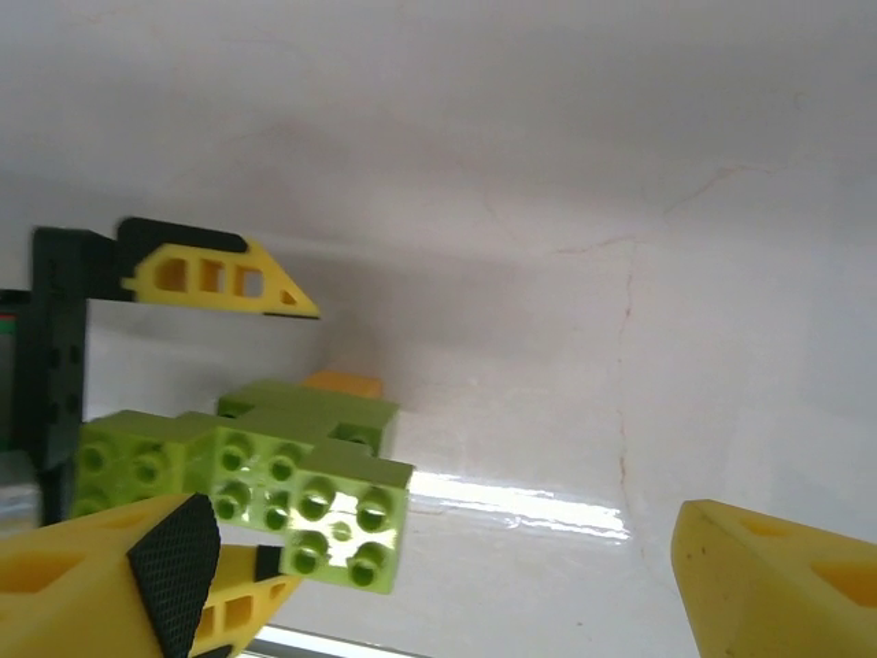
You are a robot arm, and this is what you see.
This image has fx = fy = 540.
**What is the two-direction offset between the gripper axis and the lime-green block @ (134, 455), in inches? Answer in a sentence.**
The sideways and vertical offset from the gripper's axis to the lime-green block @ (134, 455) is 3.5 in left and 1.1 in down.

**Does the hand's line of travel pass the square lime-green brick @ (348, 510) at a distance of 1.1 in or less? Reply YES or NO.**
NO.

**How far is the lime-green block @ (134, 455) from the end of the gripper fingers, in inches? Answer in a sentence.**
The gap between the jaw tips and the lime-green block @ (134, 455) is about 4.2 in.

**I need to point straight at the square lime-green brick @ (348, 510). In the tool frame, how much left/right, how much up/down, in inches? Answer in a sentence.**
To center the square lime-green brick @ (348, 510) on the tool axis, the gripper moves 1.0 in left and 1.6 in down.

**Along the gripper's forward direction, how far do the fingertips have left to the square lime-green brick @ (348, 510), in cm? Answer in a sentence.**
Counting only the direction the gripper points, the square lime-green brick @ (348, 510) is ahead of the jaw tips by 4.2 cm.

